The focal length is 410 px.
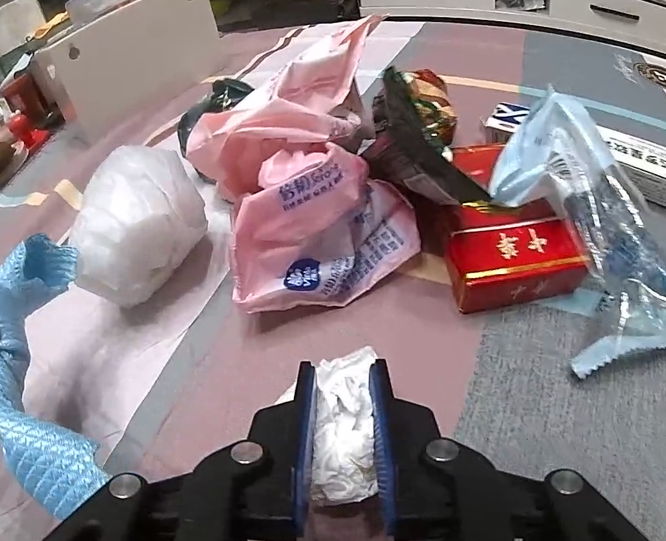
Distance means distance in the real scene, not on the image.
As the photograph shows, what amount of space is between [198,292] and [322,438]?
12.0 cm

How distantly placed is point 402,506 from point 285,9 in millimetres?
2027

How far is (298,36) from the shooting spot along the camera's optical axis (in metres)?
0.461

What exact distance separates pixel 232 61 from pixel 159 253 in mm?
366

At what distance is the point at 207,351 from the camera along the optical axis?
17.1 centimetres

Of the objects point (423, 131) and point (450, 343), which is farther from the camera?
point (450, 343)

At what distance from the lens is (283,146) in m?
0.154

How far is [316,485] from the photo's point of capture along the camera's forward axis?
0.096 meters

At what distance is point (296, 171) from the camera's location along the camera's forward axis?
147 mm

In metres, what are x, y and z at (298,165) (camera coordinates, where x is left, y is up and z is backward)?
(0.013, 0.039, -0.149)

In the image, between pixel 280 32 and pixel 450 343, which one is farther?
pixel 280 32

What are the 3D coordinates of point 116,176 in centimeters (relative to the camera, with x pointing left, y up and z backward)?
(9.4, 4.1, -15.6)

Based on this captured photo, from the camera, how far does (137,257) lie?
15.7cm

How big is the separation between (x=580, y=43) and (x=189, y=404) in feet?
1.769

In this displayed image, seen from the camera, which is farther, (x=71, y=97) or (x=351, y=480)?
(x=71, y=97)

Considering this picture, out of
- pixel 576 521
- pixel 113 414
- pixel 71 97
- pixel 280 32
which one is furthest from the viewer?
pixel 280 32

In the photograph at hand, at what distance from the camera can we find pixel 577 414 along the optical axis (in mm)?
125

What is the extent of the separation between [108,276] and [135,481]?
0.362 feet

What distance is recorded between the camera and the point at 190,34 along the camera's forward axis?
1.208 ft

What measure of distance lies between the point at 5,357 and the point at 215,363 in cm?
8.9

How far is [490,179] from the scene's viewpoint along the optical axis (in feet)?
0.552

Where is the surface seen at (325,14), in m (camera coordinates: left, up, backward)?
(0.045, 1.172, -1.603)

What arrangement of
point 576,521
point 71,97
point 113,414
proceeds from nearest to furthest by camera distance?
point 576,521
point 113,414
point 71,97
